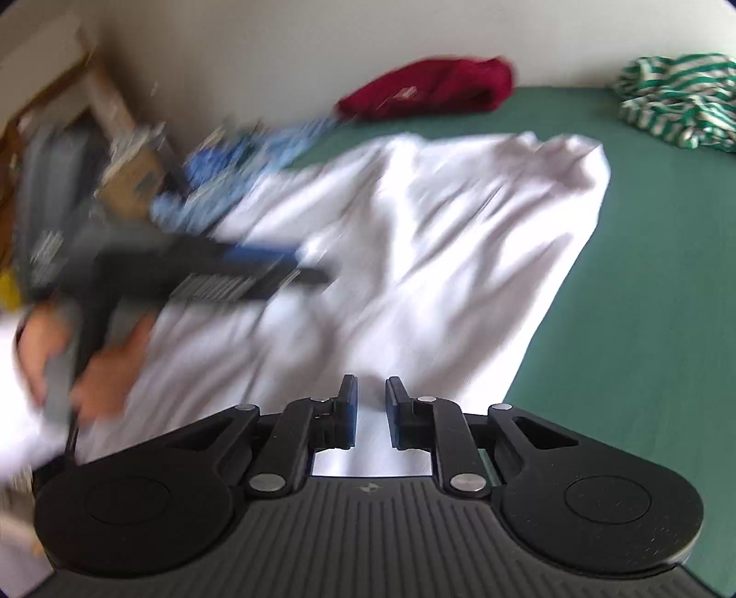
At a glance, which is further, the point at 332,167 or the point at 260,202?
the point at 260,202

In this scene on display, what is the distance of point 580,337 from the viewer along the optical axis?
0.150m

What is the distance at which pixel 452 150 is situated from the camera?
305 millimetres

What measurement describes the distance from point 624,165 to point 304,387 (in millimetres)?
313

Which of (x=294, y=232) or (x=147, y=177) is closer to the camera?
(x=294, y=232)

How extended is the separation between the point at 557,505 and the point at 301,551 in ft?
0.137

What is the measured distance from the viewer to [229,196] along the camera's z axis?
595mm

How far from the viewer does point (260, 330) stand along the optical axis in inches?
9.27

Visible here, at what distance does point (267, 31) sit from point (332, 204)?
733 millimetres

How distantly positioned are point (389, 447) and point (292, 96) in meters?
0.964

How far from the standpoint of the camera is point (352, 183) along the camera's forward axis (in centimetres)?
34.1

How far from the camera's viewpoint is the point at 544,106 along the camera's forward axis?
357 millimetres

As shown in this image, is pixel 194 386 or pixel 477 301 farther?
pixel 194 386

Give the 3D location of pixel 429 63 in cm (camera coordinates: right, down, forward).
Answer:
(9.3, -38.3, 44.8)

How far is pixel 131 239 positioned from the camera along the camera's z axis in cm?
12.7

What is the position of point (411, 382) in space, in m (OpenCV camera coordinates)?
(0.019, 0.038, 0.160)

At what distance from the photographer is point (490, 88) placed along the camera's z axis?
341 millimetres

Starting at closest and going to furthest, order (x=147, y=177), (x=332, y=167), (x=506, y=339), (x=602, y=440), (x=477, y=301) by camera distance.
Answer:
(x=602, y=440)
(x=506, y=339)
(x=477, y=301)
(x=332, y=167)
(x=147, y=177)

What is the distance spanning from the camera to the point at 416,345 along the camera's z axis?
17.6 cm

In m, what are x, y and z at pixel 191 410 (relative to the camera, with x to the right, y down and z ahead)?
(-0.125, 0.075, 0.206)

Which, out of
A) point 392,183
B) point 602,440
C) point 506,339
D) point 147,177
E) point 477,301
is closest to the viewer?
point 602,440

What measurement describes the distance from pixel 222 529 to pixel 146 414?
0.247 meters

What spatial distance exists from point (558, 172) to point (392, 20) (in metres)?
0.540
